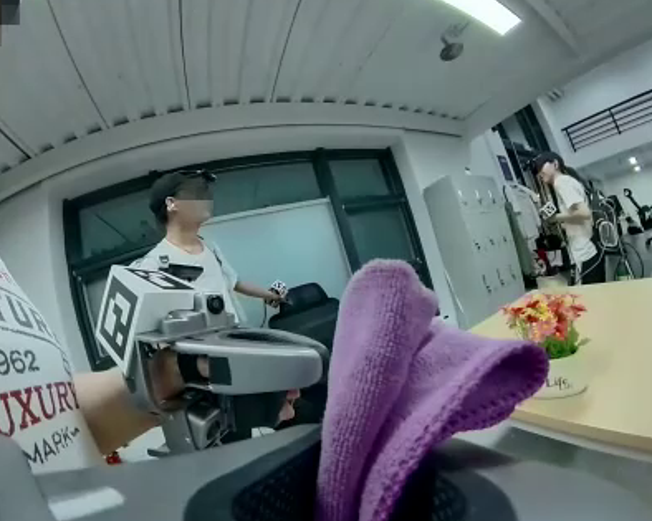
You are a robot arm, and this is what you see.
the spot at pixel (x=402, y=222) distance from viewpoint (meters):
3.16
distance from camera to the spot at pixel (x=474, y=245) (meters):
2.35
the spot at pixel (x=389, y=105) z distance from camera (meters):
2.80
